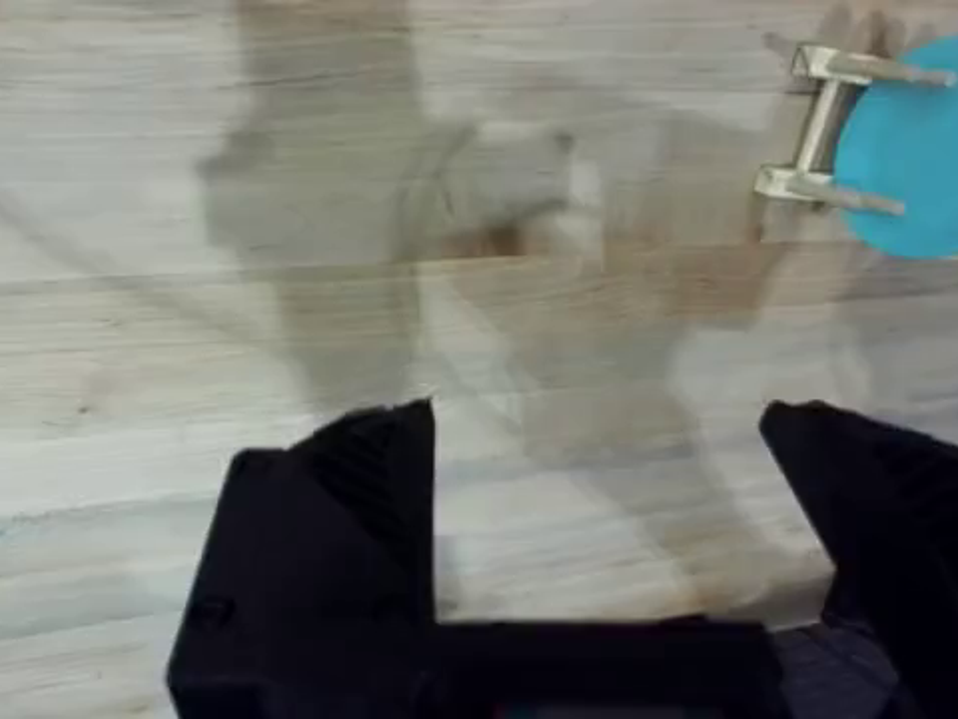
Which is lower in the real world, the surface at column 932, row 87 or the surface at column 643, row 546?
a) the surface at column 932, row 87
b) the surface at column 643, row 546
b)

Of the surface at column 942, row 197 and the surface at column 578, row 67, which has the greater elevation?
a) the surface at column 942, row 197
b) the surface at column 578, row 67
a)

